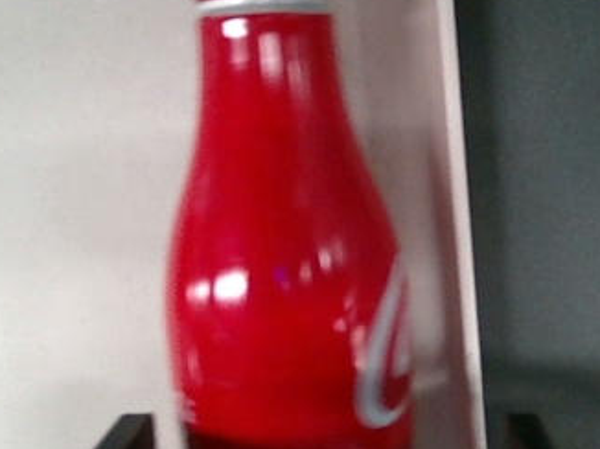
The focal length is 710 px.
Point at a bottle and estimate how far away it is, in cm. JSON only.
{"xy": [291, 341], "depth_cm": 13.0}
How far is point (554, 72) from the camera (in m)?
0.161
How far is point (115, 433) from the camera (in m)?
0.132
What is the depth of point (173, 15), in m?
0.174
